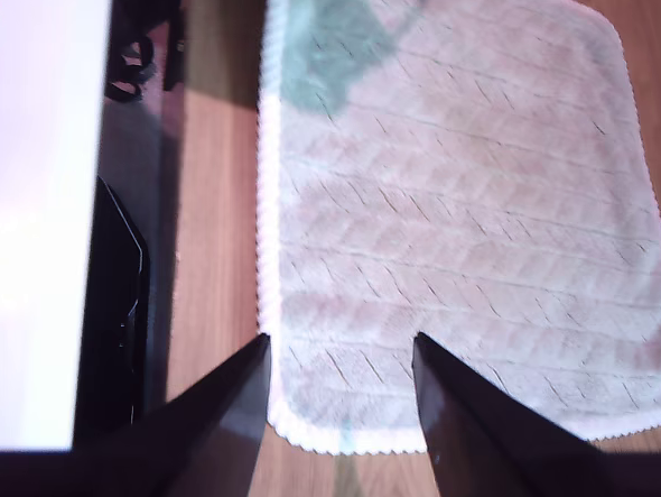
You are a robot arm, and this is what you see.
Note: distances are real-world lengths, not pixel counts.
Between point (416, 173) and point (440, 227), the distance is 3.2 centimetres.
The z-distance from the camera to point (258, 134) is 24.3 centimetres.
The actual distance between point (258, 134) and point (520, 89) is close to 17.8 centimetres.
Point (440, 227) sits 26.8 centimetres from the camera.
The z-distance from the camera to point (520, 89) is 31.9 centimetres.
Along the camera's viewing axis, point (505, 158) is 29.6 centimetres out.
The camera's distance to point (6, 227) comes out to 19.3 centimetres.
From where the picture was taken, point (416, 173) is about 27.3 centimetres away.
